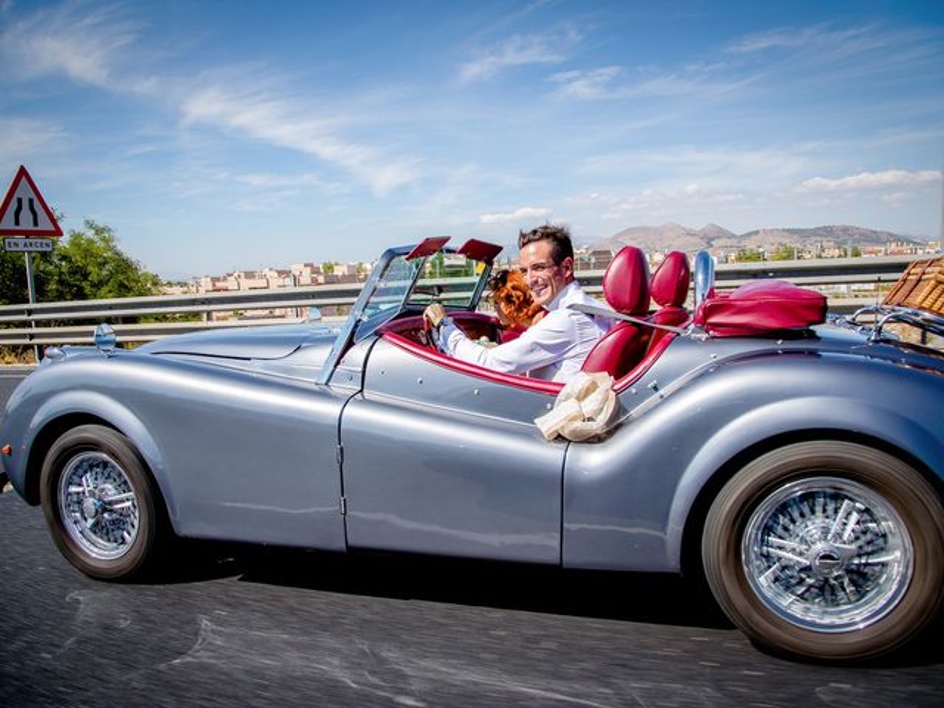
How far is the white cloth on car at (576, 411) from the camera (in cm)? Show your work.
Endpoints: (535, 419), (614, 419)
Physical size ≈ 27.3 cm
Size in the image = 614 - 535 = 79 px
Focal length ≈ 750 px
Distance = focal length * physical size / size in the image = 750 * 27.3 / 79 = 259.2 cm
